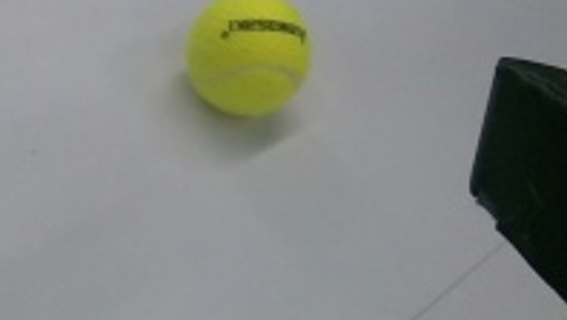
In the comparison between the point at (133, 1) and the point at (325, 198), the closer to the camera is the point at (325, 198).
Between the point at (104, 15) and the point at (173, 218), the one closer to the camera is the point at (173, 218).
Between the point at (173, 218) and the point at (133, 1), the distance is 17 centimeters.
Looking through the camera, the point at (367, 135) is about 38 centimeters away.
